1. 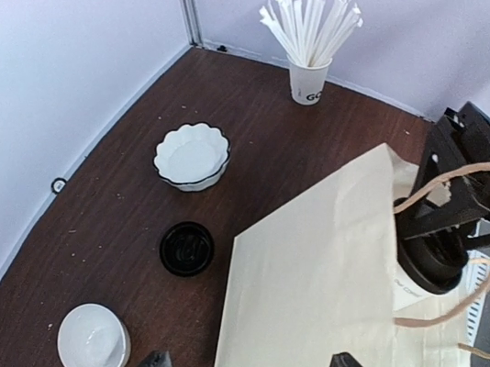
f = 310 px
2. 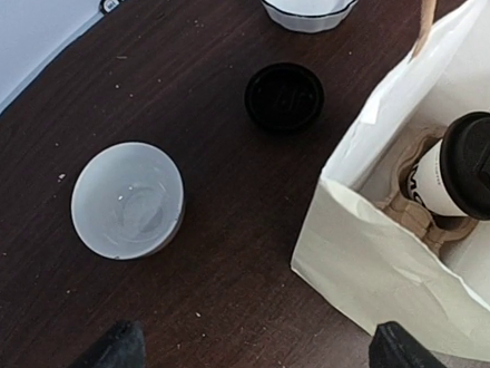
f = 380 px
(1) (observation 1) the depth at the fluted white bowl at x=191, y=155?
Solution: 0.57 meters
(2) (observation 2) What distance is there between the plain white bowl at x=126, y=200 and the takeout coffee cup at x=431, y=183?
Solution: 0.30 meters
